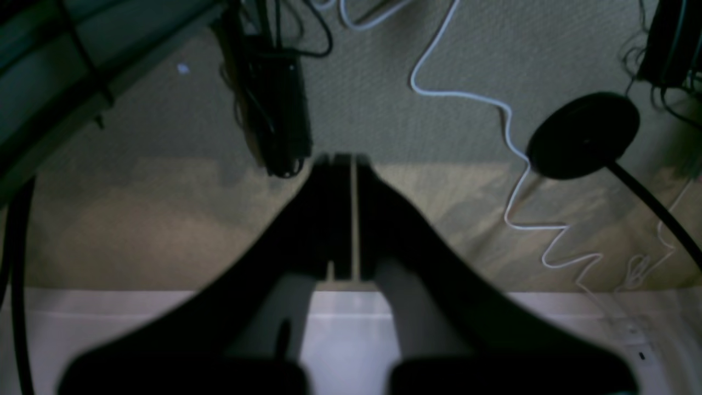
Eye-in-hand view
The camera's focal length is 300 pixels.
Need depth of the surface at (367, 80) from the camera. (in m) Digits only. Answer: 0.268
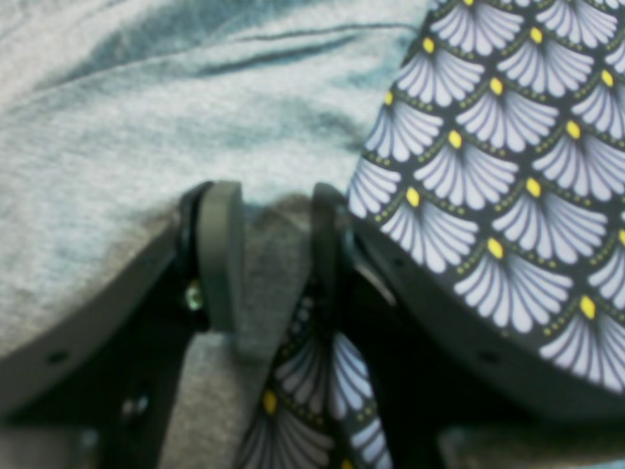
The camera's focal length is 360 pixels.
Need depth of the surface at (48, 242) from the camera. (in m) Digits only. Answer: 0.112
